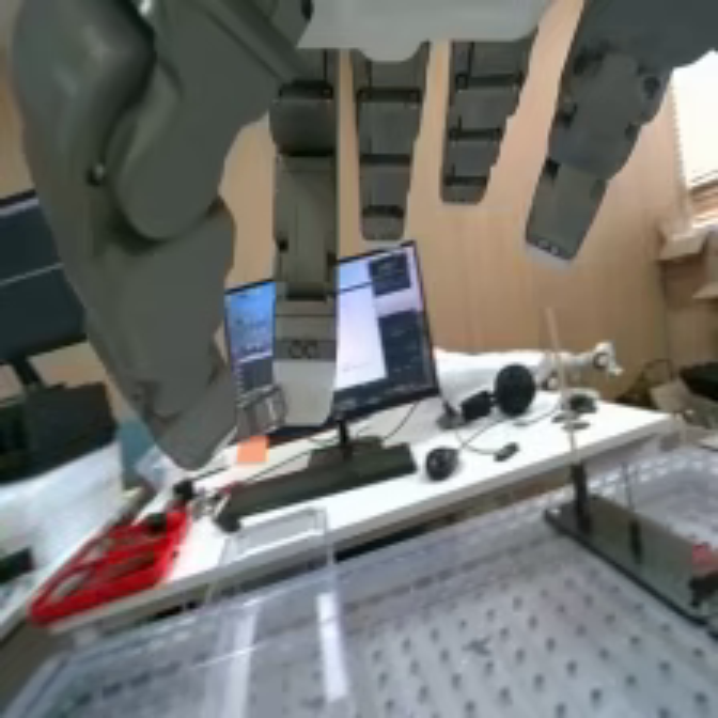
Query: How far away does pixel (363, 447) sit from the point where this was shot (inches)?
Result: 45.4 inches.
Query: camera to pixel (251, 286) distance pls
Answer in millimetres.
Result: 1169 millimetres.
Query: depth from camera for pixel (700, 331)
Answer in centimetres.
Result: 293.7 centimetres.
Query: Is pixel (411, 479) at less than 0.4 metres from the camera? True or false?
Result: False.
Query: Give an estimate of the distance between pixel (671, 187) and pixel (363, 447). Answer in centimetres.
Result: 319.7 centimetres.
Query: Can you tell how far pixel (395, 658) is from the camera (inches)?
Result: 13.4 inches.
